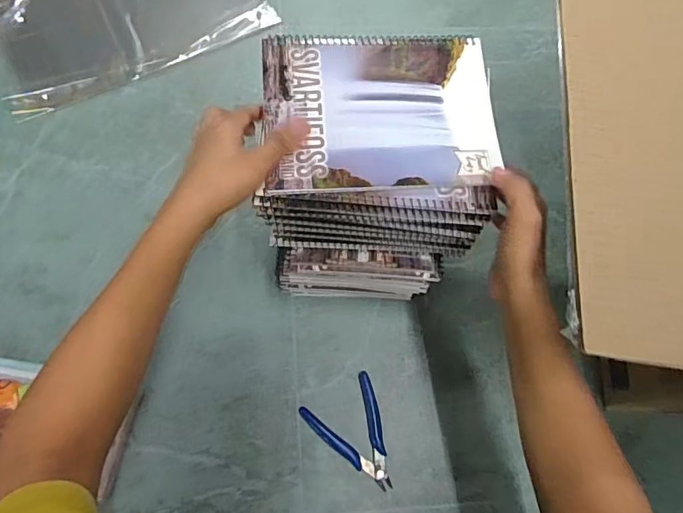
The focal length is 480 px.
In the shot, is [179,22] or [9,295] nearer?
[9,295]

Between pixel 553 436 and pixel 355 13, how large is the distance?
2.212ft

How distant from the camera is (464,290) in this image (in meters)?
0.612

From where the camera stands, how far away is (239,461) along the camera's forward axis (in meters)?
0.544

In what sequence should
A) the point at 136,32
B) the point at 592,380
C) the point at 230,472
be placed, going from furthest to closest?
the point at 136,32, the point at 592,380, the point at 230,472

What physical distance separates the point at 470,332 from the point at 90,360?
1.410 ft

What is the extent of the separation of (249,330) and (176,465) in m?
0.167

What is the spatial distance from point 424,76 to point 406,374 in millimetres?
341

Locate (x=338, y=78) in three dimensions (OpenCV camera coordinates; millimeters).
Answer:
(-3, -155, 421)

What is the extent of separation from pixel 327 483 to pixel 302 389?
106mm

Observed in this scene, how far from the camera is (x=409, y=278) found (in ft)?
1.649

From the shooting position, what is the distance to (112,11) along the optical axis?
733mm

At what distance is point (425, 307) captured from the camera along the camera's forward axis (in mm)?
606

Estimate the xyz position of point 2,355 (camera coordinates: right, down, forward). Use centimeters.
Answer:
(-39.1, 11.4, 55.7)

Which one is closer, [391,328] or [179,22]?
[391,328]

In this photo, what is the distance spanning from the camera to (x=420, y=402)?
22.74 inches

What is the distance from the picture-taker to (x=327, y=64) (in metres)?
0.424

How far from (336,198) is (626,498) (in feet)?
0.998

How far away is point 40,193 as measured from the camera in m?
0.639

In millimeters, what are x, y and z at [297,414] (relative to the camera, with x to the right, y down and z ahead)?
(-51, 184, 561)

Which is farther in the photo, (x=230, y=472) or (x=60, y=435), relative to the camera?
(x=230, y=472)

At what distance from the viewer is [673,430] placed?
1.954ft

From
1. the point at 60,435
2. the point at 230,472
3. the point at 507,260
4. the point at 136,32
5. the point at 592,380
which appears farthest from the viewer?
the point at 136,32
